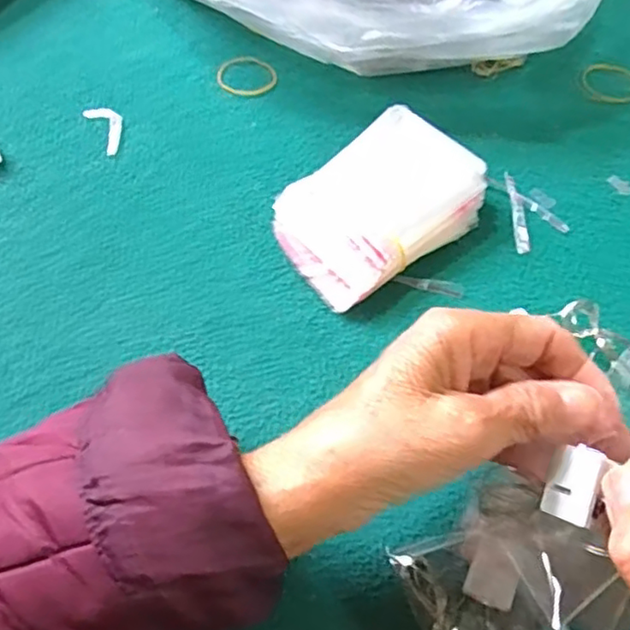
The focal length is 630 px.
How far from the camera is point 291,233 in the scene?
361 mm

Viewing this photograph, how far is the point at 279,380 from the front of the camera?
1.087 feet

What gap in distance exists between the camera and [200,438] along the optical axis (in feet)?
0.702

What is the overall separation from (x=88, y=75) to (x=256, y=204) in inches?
7.39

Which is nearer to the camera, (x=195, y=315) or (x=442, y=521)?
(x=442, y=521)

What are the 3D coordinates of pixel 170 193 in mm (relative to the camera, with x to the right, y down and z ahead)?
(-93, -78, 405)

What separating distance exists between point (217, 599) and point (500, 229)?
0.270 meters

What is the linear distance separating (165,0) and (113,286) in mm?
295

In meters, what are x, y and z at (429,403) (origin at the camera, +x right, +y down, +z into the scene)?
(0.039, 0.031, 0.216)

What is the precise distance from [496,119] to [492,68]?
0.052m

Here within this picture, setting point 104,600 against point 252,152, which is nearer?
point 104,600

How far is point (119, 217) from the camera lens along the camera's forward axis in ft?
1.287

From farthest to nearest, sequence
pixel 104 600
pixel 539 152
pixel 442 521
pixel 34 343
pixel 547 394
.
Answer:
pixel 539 152
pixel 34 343
pixel 442 521
pixel 547 394
pixel 104 600

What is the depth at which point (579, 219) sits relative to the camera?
38.8 centimetres

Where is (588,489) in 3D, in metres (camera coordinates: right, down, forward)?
(0.097, 0.062, 0.222)

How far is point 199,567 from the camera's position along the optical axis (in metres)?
0.203

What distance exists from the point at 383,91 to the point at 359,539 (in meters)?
0.318

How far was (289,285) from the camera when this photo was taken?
0.362 m

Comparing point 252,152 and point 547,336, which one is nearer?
point 547,336

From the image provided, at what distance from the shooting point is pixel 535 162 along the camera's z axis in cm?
41.6

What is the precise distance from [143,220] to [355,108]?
171 mm

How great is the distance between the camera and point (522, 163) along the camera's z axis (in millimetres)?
414

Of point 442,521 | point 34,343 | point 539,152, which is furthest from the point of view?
point 539,152
